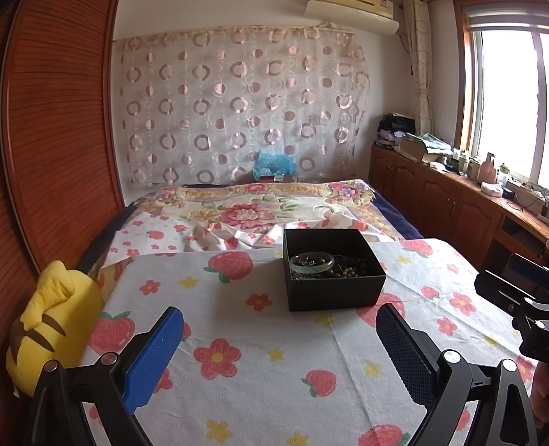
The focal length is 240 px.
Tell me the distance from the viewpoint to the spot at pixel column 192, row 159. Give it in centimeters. 201.4cm
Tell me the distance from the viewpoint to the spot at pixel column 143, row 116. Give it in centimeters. 174.8cm
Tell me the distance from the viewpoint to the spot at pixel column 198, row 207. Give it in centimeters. 125.6cm
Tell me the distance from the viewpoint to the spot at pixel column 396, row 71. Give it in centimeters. 183.0cm
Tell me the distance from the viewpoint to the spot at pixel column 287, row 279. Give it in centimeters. 31.4cm
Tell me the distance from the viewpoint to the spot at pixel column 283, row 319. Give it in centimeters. 29.1cm
